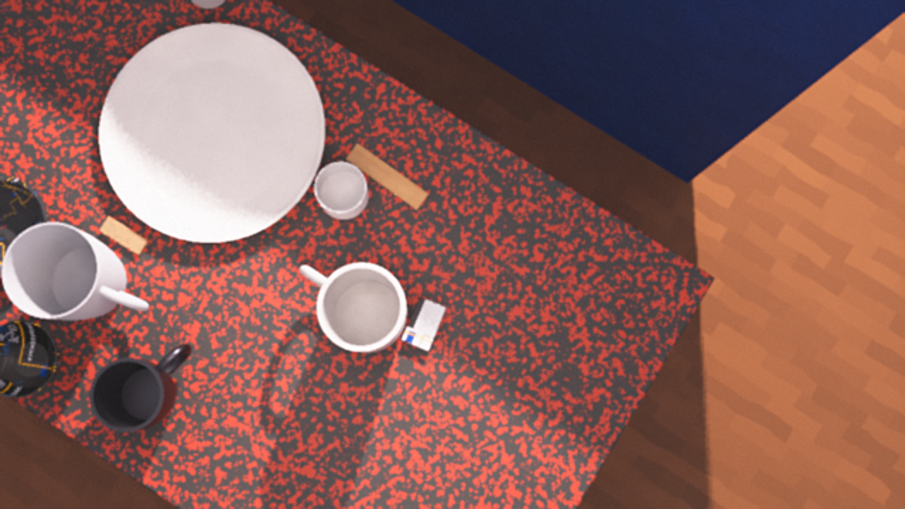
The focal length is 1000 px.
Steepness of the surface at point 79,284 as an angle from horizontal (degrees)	0
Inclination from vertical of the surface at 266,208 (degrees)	70
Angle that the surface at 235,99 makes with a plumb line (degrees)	90
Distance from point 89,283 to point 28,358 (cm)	10.6
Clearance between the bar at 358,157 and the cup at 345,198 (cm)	0.7
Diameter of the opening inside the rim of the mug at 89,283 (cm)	9.4
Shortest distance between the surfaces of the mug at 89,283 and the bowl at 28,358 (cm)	2.0
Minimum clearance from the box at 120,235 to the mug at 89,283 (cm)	1.3
